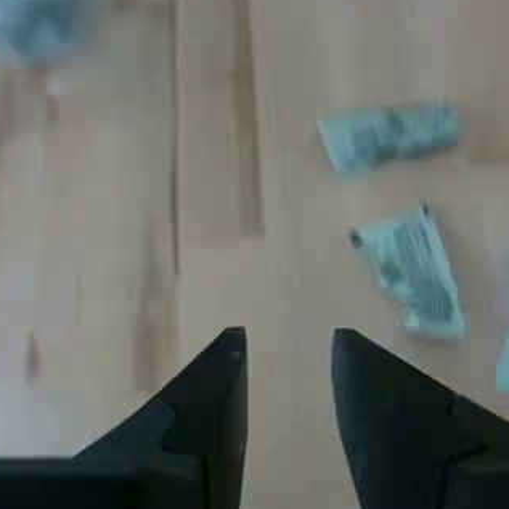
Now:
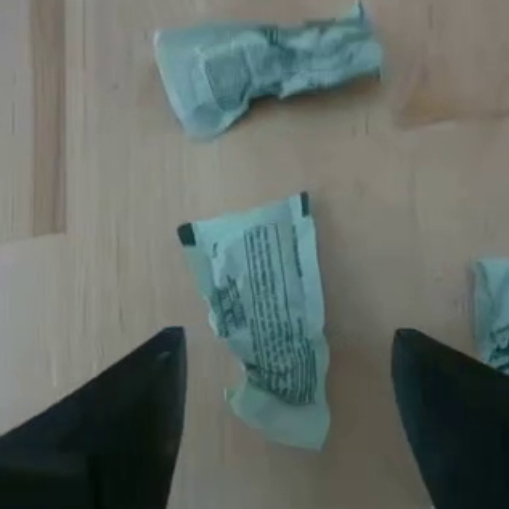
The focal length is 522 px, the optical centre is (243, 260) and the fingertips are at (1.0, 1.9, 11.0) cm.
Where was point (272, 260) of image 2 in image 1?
[412, 245]
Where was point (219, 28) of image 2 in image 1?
[357, 111]
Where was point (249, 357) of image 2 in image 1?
[411, 300]
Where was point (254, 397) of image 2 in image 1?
[418, 320]
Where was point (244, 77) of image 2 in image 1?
[374, 141]
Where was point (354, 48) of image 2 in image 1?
[440, 123]
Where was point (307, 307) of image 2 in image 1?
[439, 270]
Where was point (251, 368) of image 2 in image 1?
[412, 306]
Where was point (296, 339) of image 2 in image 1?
[436, 288]
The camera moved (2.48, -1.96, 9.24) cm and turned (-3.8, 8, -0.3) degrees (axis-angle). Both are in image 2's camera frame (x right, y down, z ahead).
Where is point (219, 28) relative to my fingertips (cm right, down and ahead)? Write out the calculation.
In image 1: (357, 111)
Lens distortion: small
With the camera's turn undone = (357, 111) rotated by (3.8, -8, 0.3) degrees = (285, 77)
Disparity in x = 285 - 219 = 66 px
Pixels from centre = 285 - 243 = 42 px
Depth = (focal length * move right - pixels from centre * move ahead) / disparity = (522 * 2.48 - 42 * 9.24) / 66 = (1294.56 - 388.08) / 66 = 906.48 / 66 = 13.7 cm
Right of the camera = (x - centre x) * depth / focal length = (219 - 243) * 13.7 / 522 = -0.6 cm
Down from the camera = (y - centre y) * depth / focal length = (28 - 260) * 13.7 / 522 = -6.1 cm
Offset = (right, down, depth) - fingertips = (-0.6, -6.1, 13.7) - (1.0, 1.9, 11.0) = (-1.6, -8.0, 2.7) cm
Between the fingers? no
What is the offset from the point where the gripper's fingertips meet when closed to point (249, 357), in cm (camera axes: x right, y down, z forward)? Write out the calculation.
In image 1: (411, 300)
Lens distortion: small
With the camera's turn undone = (411, 300) rotated by (3.8, -8, 0.3) degrees = (333, 265)
Disparity in y = 265 - 357 = -92 px
Pixels from centre = 265 - 260 = 5 px
Depth = (focal length * move down - pixels from centre * move ahead) / disparity = (522 * (-1.96) - 5 * 9.24) / (-92) = (-1023.12 - 46.2) / (-92) = -1069.32 / (-92) = 11.6 cm
Right of the camera = (x - centre x) * depth / focal length = (249 - 243) * 11.6 / 522 = 0.1 cm
Down from the camera = (y - centre y) * depth / focal length = (357 - 260) * 11.6 / 522 = 2.2 cm
Offset = (right, down, depth) - fingertips = (0.1, 2.2, 11.6) - (1.0, 1.9, 11.0) = (-0.9, 0.3, 0.6) cm
Between the fingers? maybe
